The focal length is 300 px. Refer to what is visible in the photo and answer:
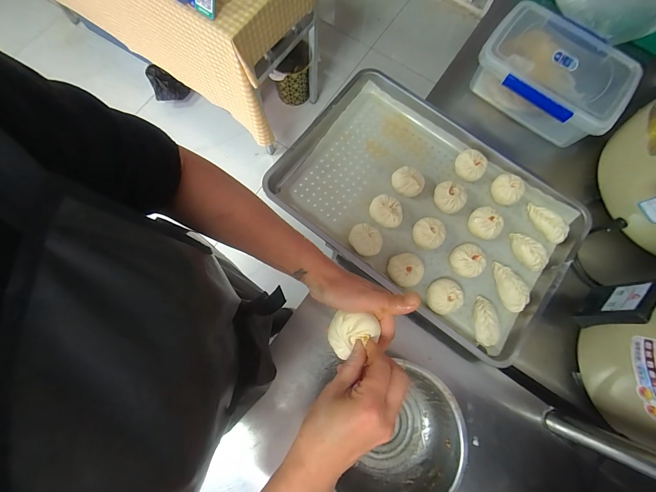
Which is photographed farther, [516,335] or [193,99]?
[193,99]

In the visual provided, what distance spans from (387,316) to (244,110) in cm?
111.1

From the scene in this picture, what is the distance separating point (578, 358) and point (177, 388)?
71.0 cm

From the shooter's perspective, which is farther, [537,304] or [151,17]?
[151,17]

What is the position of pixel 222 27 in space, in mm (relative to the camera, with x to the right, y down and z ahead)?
(-304, -628, 869)

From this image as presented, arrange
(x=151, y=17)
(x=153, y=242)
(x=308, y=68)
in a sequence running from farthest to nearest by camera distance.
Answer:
1. (x=308, y=68)
2. (x=151, y=17)
3. (x=153, y=242)

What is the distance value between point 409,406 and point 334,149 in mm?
547

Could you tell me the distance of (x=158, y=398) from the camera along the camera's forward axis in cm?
20.0

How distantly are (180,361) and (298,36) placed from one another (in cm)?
131.0

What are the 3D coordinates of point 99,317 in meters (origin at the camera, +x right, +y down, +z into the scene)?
(-0.136, 0.042, 0.179)

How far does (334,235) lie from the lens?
63.2cm

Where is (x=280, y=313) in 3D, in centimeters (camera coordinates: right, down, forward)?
(-9.2, 13.2, 59.3)

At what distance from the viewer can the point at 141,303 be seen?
204 mm

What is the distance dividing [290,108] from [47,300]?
167.1 cm

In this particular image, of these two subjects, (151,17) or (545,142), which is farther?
(151,17)

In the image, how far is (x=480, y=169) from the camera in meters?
0.64

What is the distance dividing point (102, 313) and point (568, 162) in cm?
89.9

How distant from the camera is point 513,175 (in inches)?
25.13

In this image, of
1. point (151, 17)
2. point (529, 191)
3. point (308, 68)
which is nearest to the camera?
point (529, 191)

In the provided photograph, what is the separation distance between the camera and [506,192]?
0.63 metres

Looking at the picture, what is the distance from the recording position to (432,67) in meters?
2.13

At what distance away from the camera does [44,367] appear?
15.1 cm

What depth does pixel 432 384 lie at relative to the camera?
0.51 metres
